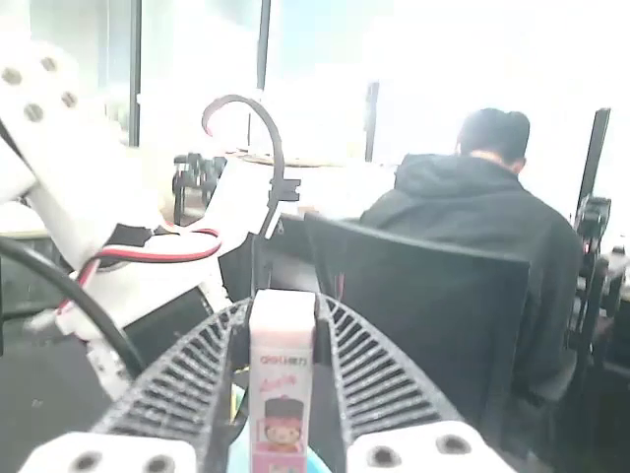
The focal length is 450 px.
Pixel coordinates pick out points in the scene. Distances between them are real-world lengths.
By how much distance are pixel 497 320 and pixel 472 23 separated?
2.02 meters

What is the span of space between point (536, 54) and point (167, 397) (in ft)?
7.77

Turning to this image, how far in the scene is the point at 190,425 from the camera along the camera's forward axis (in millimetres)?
81

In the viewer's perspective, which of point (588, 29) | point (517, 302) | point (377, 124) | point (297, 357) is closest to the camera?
point (297, 357)

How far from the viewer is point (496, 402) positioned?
0.65 m

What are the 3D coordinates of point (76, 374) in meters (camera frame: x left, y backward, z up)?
(0.288, -0.555, -0.176)

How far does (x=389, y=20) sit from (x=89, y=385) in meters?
2.48

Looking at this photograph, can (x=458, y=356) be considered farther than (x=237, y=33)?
No

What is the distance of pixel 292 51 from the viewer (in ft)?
9.71

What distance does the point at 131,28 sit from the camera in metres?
2.90

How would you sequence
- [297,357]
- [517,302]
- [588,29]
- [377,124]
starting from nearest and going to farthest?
[297,357] → [517,302] → [588,29] → [377,124]

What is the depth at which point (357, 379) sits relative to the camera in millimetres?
93

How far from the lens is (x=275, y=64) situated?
306.2 centimetres

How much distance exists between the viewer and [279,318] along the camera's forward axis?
0.12 m

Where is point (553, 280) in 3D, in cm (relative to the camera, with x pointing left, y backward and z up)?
(-35.9, -65.9, -7.0)

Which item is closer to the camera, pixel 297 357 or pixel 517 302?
pixel 297 357

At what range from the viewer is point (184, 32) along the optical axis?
309.5 centimetres

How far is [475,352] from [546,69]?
182.4 cm

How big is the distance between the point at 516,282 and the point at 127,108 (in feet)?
9.61

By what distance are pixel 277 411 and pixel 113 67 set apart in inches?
128.51

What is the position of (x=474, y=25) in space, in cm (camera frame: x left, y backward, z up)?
(-81.3, -219.7, 101.7)

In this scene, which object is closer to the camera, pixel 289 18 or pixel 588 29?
pixel 588 29

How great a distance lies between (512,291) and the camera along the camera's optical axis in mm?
612
